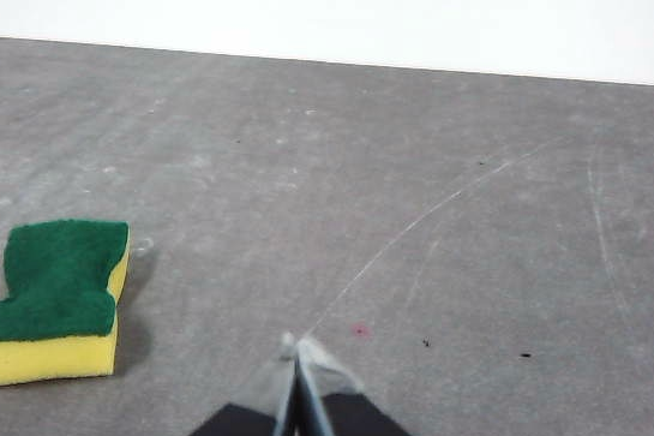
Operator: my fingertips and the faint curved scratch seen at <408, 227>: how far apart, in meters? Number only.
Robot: 0.280
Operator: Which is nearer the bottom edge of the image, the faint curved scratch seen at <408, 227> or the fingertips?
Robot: the fingertips
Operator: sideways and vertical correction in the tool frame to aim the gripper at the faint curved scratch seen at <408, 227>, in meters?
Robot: right by 0.083, down by 0.057
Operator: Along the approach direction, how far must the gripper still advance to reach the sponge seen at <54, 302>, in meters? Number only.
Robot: 0.124
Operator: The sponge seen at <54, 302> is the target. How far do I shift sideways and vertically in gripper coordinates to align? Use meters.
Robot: left by 0.119, down by 0.049
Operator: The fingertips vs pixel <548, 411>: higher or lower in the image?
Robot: higher
